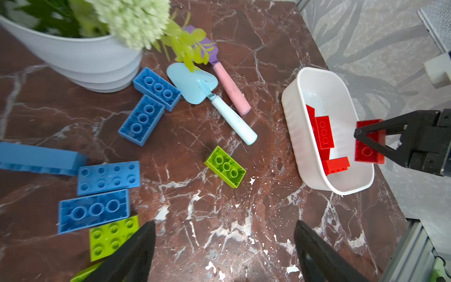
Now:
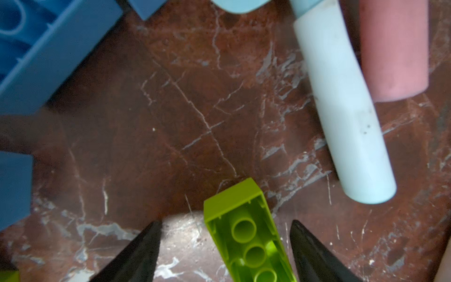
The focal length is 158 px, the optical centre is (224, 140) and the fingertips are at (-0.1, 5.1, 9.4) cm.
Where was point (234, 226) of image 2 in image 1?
[216, 159]
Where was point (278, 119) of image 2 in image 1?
[217, 129]
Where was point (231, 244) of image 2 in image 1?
[217, 166]
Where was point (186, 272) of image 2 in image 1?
[204, 195]
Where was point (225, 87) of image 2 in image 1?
[198, 123]
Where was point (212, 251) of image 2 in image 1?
[212, 183]
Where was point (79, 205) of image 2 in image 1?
[158, 177]
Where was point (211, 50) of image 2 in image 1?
[190, 114]
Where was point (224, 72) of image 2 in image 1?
[196, 119]
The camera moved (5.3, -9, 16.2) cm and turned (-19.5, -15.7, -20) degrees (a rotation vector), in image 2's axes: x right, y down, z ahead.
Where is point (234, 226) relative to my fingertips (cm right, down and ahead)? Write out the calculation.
Match in image 1: (216, 159)
Lens distortion: small
Without the rotation = (216, 159) rotated by (19.5, 15.7, 20) degrees = (263, 109)
Shift in y = 109 − 226 = -117 px
Pixels from centre = 109 − 140 = -31 px
Depth = (focal length × move down − pixels from centre × move ahead) ÷ shift = (158 × (-9) − (-31) × 16.2) ÷ (-117) = (-1422 − (-502.2)) ÷ (-117) = -919.8 ÷ (-117) = 7.9 cm
Right of the camera ≈ 0.5 cm
Down from the camera ≈ 4.0 cm
Offset = (right, down, depth) − fingertips = (0.5, 4.0, 7.9) − (-0.1, 5.1, 9.4) = (0.6, -1.1, -1.5) cm
If I closed now, would that point be between the fingertips? maybe
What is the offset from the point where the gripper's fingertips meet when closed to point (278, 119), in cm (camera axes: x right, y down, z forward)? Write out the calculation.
Match in image 1: (217, 129)
Lens distortion: small
Without the rotation = (217, 129) rotated by (19.5, 15.7, 20) degrees = (277, 77)
Shift in y = 77 − 119 = -42 px
Pixels from centre = 77 − 140 = -63 px
Depth = (focal length × move down − pixels from centre × move ahead) ÷ shift = (158 × (-9) − (-63) × 16.2) ÷ (-42) = (-1422 − (-1020.6)) ÷ (-42) = -401.4 ÷ (-42) = 9.6 cm
Right of the camera = (x − centre x) × depth ÷ focal length = (278 − 224) × 9.6 ÷ 158 = 3.3 cm
Down from the camera = (y − centre y) × depth ÷ focal length = (119 − 140) × 9.6 ÷ 158 = -1.3 cm
Offset = (right, down, depth) − fingertips = (3.3, -1.3, 9.6) − (-0.1, 5.1, 9.4) = (3.4, -6.4, 0.2) cm
If I closed now, would that point be between the fingertips? no
